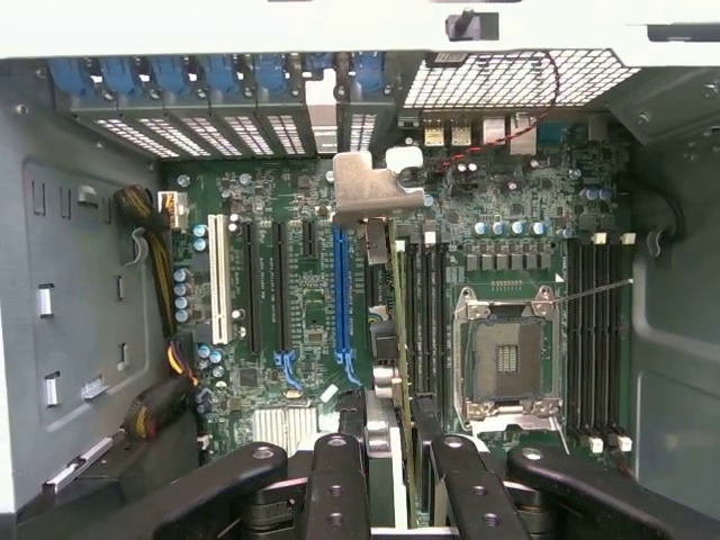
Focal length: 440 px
How much further away from here is the point at (x=636, y=375) than the point at (x=667, y=520)? I'd say 23.4 centimeters.
How much further away from here is the point at (x=452, y=366) than the point at (x=464, y=470)? I'd say 21.9 centimeters.
How much further away from here is the point at (x=212, y=380) than the point at (x=708, y=170)? I'd say 5.9 centimeters.
How far from the point at (x=464, y=470) is the point at (x=667, y=520)? Approximately 3.6 centimeters.
Need depth of the point at (x=520, y=163) from the camera. Its depth is about 30.6 centimeters.
